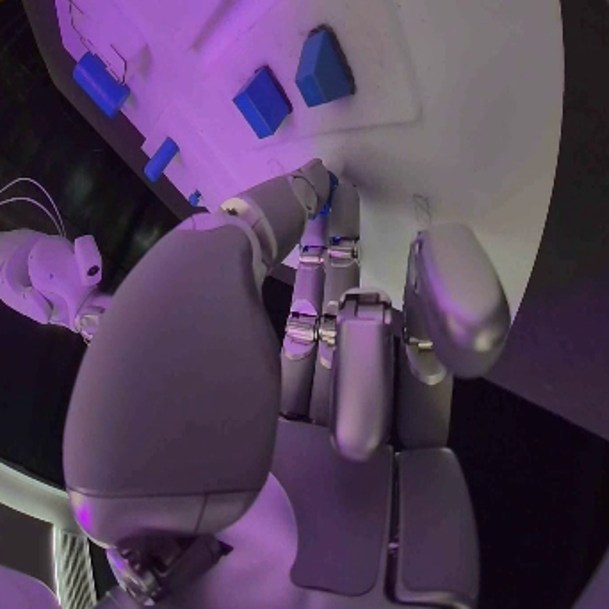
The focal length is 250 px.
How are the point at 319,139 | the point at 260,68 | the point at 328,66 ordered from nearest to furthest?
the point at 328,66, the point at 260,68, the point at 319,139

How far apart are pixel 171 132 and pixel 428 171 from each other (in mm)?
228

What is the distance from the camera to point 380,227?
0.148m

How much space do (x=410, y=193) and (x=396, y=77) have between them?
0.166 ft

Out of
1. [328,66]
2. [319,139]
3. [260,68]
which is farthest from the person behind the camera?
[319,139]

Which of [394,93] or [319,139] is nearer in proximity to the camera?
[394,93]

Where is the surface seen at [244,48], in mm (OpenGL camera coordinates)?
(-25, 98, -87)

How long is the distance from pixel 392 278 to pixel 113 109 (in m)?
0.297

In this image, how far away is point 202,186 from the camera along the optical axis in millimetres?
255

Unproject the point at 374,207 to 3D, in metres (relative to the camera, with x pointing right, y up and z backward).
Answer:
(0.043, 0.045, -0.137)

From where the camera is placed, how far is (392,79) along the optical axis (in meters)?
0.071

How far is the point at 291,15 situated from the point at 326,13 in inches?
0.60

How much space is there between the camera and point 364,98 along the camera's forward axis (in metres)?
0.083

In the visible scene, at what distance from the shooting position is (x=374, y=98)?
81mm

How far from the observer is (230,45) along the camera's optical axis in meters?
0.088

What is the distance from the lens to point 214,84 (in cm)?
11.7

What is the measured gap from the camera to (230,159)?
184 mm

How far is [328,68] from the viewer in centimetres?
6.9

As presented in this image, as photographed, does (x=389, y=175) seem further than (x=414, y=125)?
Yes

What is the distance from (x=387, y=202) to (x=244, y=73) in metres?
0.095

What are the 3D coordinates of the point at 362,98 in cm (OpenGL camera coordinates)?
(2.6, 6.6, -8.4)

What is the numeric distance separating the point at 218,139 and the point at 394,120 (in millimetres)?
144

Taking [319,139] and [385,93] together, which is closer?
[385,93]
